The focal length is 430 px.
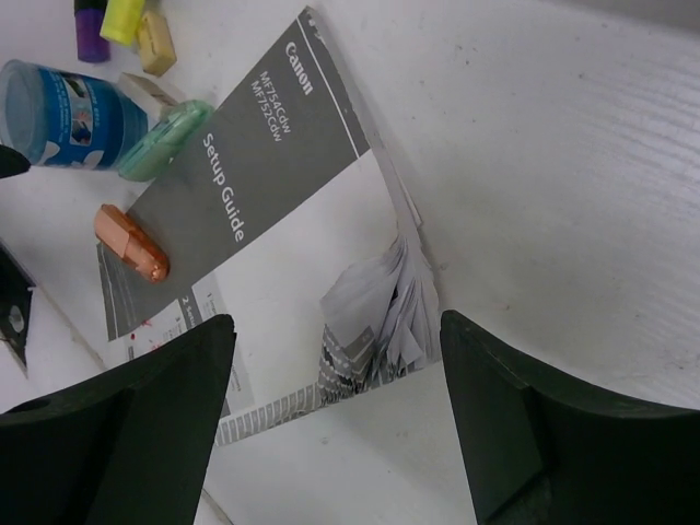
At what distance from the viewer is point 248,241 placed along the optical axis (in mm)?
244

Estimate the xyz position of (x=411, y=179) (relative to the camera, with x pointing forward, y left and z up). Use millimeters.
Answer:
(199, -27, 39)

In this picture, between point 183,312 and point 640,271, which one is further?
point 183,312

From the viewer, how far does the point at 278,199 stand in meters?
0.230

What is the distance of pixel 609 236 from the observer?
0.157m

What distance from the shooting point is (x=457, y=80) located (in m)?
0.182

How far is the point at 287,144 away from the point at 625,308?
17.0cm

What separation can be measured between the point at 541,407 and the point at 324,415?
187 mm

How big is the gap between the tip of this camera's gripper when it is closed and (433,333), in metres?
0.039

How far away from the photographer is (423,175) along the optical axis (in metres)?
0.195

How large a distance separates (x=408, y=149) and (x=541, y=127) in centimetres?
5.7

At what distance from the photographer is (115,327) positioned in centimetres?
32.5

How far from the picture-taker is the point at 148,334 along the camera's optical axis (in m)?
0.307

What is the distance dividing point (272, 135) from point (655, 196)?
0.176 meters

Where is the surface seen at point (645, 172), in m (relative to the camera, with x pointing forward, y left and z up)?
(0.149, -0.102, 0.033)

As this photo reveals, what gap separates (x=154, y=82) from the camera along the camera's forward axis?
298 mm

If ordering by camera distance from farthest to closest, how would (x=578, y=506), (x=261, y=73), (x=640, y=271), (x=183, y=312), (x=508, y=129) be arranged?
1. (x=183, y=312)
2. (x=261, y=73)
3. (x=508, y=129)
4. (x=640, y=271)
5. (x=578, y=506)

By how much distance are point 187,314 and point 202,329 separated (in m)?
0.166

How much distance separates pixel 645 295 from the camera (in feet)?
0.500

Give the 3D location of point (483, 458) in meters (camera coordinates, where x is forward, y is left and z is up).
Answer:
(0.102, -0.031, -0.046)

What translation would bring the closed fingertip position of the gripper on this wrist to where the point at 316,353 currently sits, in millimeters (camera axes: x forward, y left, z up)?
(62, 12, -24)

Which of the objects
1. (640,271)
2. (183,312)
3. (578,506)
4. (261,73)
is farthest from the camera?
(183,312)

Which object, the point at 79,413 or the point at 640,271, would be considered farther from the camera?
the point at 640,271

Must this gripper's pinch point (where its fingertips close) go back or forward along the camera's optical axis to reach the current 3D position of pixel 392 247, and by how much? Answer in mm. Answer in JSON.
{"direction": "forward", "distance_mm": 23}

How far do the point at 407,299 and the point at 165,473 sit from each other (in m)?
0.101

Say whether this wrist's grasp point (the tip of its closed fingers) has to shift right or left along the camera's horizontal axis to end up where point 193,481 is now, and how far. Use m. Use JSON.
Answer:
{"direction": "left", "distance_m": 0.036}

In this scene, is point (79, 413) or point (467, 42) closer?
point (79, 413)
